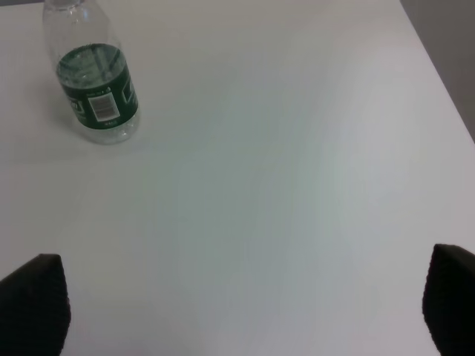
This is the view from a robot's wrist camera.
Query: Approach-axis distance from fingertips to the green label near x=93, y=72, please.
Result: Close to 276 millimeters.
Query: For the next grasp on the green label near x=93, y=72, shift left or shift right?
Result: Left, as far as I can tell.
